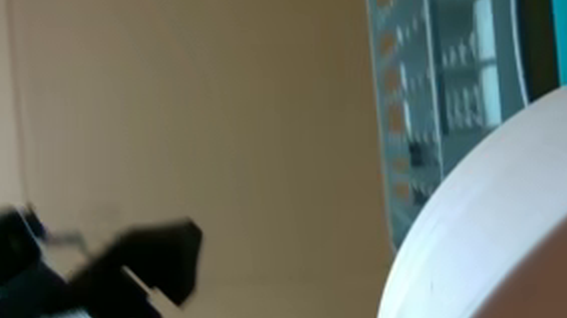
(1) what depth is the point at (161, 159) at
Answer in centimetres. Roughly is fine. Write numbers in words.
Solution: one hundred nine centimetres
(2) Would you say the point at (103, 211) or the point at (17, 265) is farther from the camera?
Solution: the point at (103, 211)
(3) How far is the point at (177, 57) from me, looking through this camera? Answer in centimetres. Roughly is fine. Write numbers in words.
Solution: one hundred nine centimetres
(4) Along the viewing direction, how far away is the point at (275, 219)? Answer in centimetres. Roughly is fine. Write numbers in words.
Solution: one hundred eight centimetres
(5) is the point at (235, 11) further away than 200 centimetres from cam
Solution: no
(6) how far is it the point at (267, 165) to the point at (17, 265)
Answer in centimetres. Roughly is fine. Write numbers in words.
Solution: sixty-seven centimetres
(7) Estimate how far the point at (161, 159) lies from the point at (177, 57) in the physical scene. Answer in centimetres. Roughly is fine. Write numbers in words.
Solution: seventeen centimetres
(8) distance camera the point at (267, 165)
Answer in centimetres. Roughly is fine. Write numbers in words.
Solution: one hundred eight centimetres
